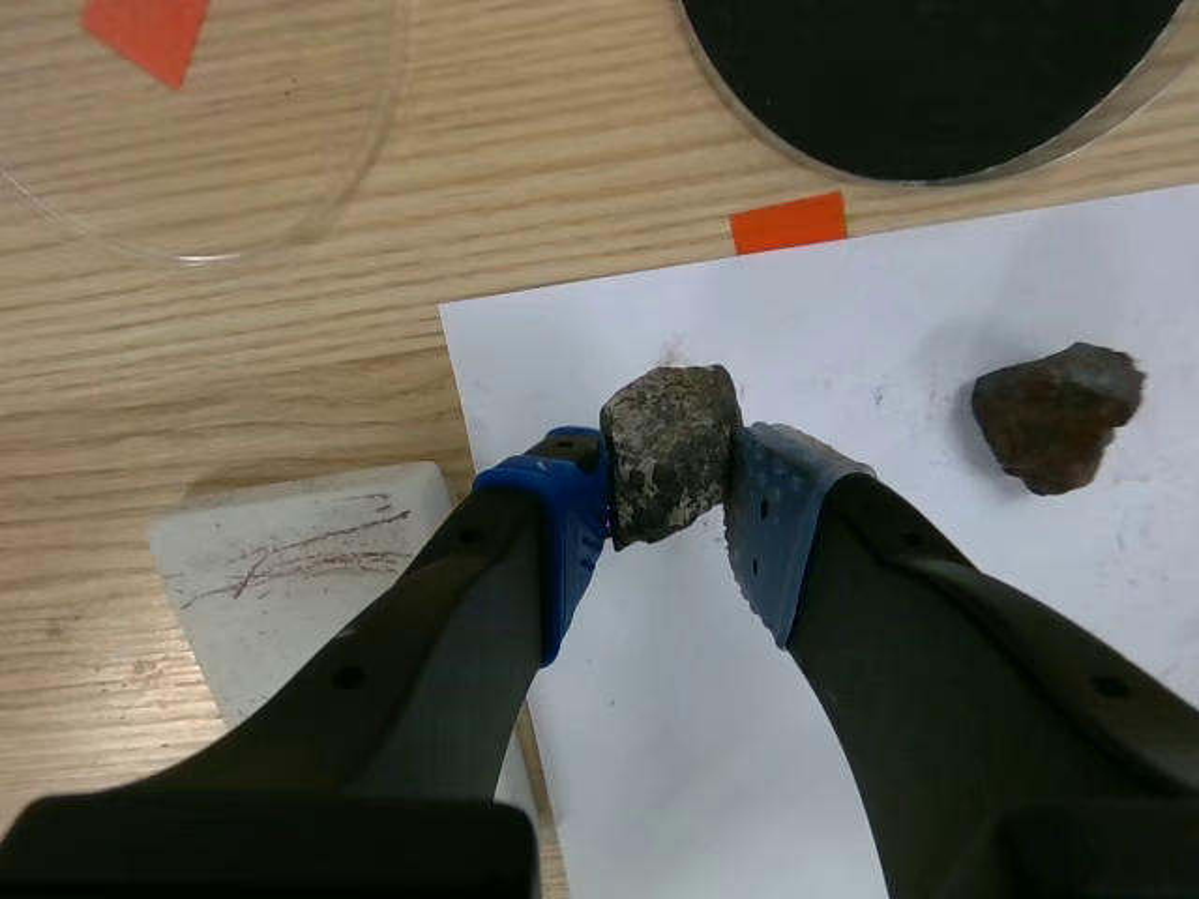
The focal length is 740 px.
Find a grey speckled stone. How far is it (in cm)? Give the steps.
Pixel: (671, 422)
Edge pixels: (666, 367), (682, 529)
Span in the image = √((682 - 666)² + (529 - 367)²) = 163 px
Real span ≈ 3.0 cm
Distance from the camera = focal length × real span / span in the image = 740 × 3.0 / 163 = 13.6 cm
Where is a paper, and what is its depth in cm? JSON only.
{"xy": [697, 776], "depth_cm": 17.4}
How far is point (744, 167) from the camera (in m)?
0.130
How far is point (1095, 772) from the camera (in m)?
0.063
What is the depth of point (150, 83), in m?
0.132
